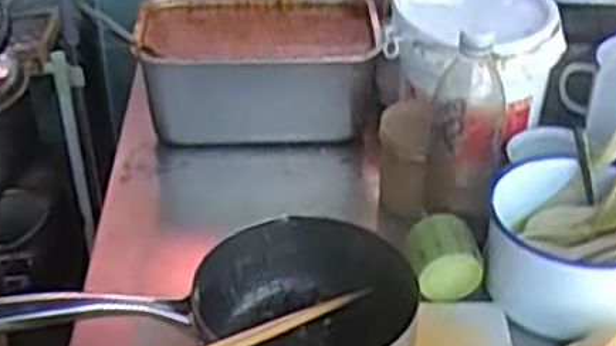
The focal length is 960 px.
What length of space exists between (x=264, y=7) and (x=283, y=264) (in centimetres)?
34.2

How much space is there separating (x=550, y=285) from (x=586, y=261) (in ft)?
0.123

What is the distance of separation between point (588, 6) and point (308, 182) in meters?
0.392

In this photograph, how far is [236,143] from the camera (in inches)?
42.68

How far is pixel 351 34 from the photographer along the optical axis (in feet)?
3.406

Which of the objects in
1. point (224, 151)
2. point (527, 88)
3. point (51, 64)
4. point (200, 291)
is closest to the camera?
point (200, 291)

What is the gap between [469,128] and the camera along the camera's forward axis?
88.1 centimetres

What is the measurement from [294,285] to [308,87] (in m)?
0.274

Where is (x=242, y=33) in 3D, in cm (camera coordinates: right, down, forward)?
(-7.1, -15.0, 103.2)

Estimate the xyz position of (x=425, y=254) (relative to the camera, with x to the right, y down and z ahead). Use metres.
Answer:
(0.104, 0.072, 0.850)

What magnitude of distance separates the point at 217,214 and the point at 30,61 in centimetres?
38.7

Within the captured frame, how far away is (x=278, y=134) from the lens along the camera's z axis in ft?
3.539

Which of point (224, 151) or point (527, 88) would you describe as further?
point (224, 151)

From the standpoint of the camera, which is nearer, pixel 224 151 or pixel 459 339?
pixel 459 339

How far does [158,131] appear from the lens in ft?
3.499

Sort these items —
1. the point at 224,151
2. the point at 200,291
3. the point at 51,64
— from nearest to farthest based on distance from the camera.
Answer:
the point at 200,291, the point at 224,151, the point at 51,64

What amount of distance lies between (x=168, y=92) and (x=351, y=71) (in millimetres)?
197

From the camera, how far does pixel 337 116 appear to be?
105.9 cm

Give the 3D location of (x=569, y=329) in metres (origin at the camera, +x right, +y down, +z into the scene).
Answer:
(0.229, 0.137, 0.838)

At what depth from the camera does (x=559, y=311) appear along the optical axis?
83.3cm

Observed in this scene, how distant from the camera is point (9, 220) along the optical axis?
5.038 ft

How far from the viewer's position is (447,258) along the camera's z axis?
84.5 centimetres
